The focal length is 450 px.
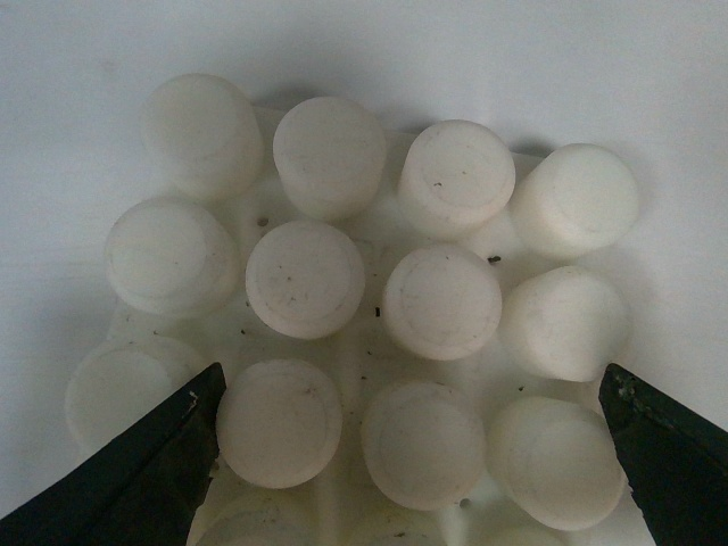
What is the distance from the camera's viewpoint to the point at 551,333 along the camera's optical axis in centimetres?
9.8

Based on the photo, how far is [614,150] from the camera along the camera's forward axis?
131mm

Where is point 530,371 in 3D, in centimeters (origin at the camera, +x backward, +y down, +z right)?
(-10.7, 2.2, 3.9)

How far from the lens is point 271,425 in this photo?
88 millimetres

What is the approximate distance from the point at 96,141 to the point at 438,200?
97mm

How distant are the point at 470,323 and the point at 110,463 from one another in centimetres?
6.9

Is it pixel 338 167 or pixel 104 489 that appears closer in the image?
pixel 104 489

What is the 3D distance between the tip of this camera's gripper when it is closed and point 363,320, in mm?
18

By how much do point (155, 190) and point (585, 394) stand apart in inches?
4.82

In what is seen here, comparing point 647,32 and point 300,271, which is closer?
point 300,271

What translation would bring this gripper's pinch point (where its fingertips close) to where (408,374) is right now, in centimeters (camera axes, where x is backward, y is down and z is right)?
(-0.9, 0.1, 0.3)

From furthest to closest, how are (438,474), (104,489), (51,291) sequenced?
(51,291) → (438,474) → (104,489)

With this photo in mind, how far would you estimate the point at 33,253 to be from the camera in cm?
12.0

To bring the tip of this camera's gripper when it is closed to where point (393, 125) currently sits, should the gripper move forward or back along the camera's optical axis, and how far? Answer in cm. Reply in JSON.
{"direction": "forward", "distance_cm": 3.0}

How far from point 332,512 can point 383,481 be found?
0.070 feet

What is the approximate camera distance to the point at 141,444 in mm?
73

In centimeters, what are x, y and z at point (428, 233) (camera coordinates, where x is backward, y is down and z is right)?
(-11.2, -1.1, 1.6)

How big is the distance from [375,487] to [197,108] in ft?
0.309

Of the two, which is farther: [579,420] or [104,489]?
[579,420]

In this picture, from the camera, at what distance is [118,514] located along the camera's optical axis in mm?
64

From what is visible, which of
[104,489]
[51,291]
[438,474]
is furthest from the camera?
[51,291]

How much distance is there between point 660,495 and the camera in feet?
0.269

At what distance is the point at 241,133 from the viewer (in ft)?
0.327

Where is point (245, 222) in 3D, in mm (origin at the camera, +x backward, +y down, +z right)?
(-112, -14, -29)

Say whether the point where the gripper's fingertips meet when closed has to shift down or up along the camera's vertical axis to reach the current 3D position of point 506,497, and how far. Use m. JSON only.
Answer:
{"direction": "down", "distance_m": 0.030}

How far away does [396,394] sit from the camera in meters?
0.094
